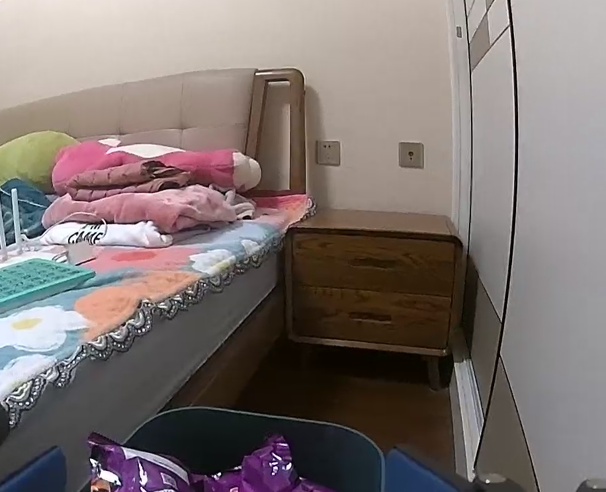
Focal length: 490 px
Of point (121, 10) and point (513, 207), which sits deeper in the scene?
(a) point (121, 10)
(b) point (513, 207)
a
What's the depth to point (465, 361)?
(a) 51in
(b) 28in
a
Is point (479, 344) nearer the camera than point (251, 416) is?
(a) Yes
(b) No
b
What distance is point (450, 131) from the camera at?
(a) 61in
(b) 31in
a
